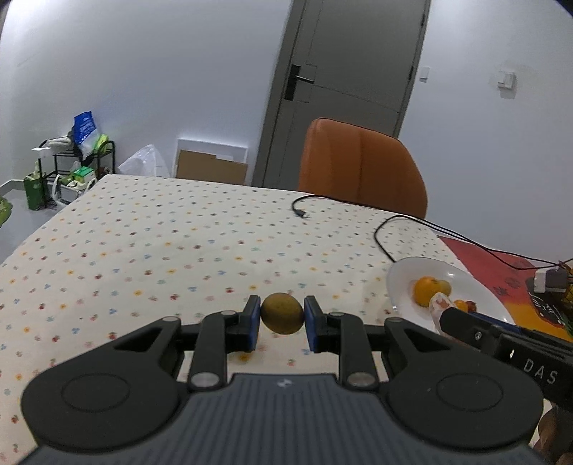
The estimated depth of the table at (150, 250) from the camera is 28.7cm.
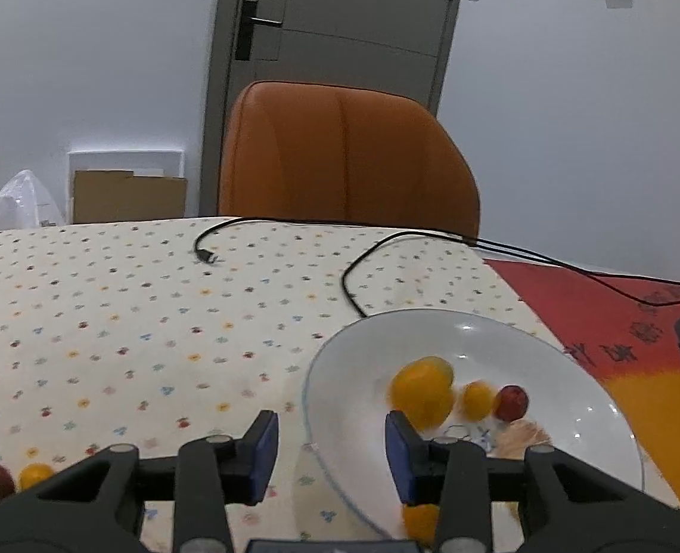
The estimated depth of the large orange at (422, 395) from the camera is 24.9cm.
